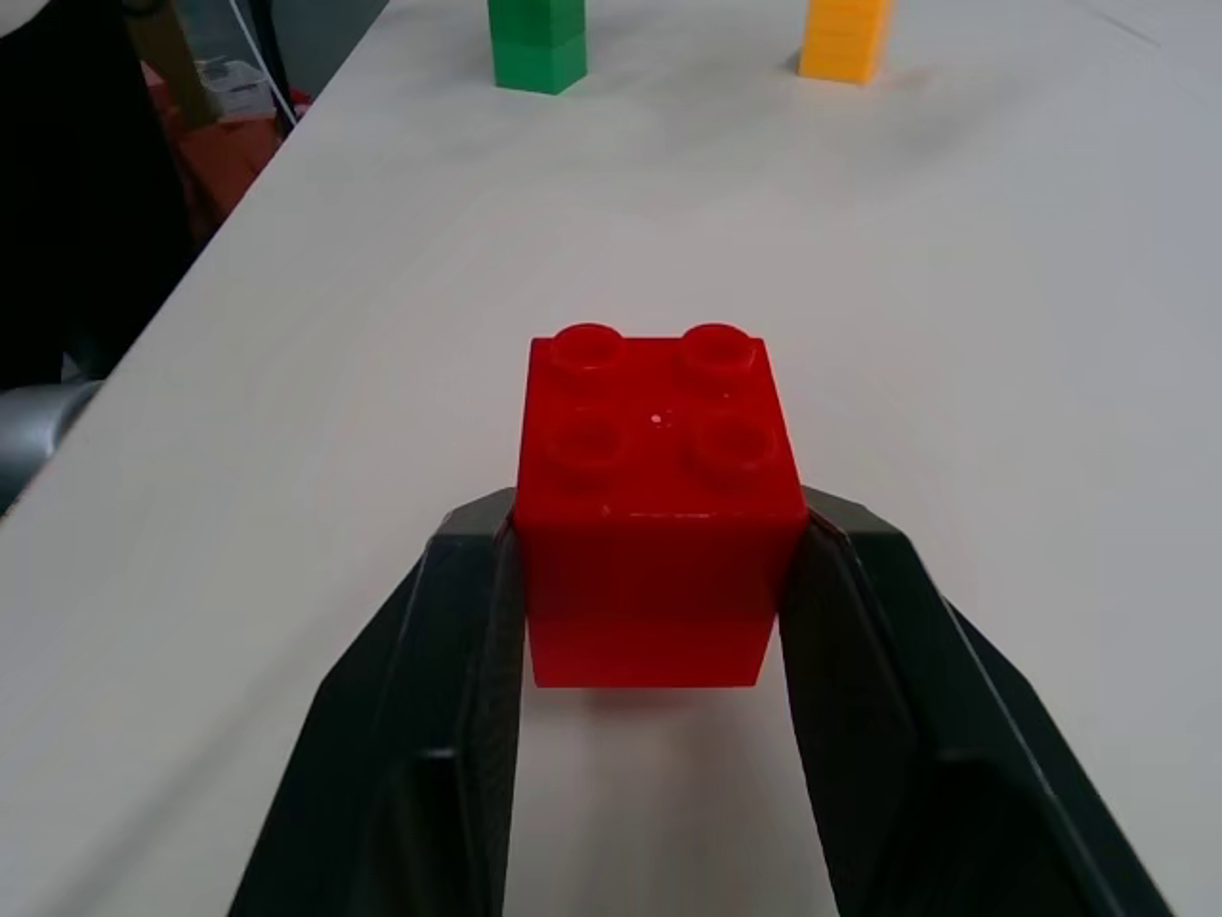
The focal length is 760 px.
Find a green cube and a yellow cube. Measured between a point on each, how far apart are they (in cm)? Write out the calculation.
Green cube: pixel (537, 35), depth ≈ 29.2 cm
Yellow cube: pixel (844, 39), depth ≈ 29.9 cm
Offset across the image ≈ 12.2 cm
Depth offset = 29.9 - 29.2 = 0.7 cm
Distance = √(offset across the image² + depth offset²) = √(12.2² + 0.7²) = 12.2 cm
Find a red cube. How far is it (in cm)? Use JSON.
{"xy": [659, 505], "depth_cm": 8.0}
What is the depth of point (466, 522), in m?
0.080
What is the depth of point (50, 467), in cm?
15.1
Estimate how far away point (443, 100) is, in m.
0.293
